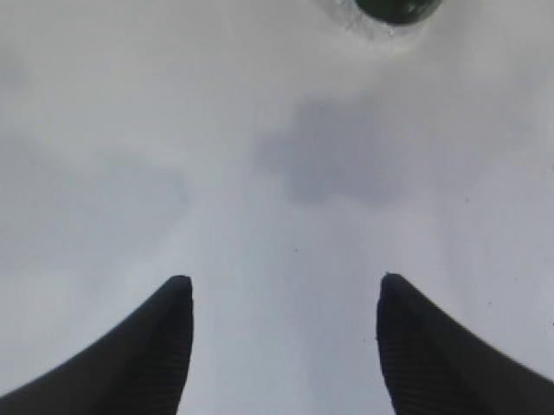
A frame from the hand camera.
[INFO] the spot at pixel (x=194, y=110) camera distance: 26.5 cm
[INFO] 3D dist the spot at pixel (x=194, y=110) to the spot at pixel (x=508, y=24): 21.3 cm
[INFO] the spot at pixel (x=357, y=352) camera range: 26.1 cm
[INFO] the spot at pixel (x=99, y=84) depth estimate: 26.2 cm
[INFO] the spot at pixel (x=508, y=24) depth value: 28.3 cm
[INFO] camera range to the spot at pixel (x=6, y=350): 24.7 cm
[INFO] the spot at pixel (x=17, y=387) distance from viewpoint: 24.6 cm
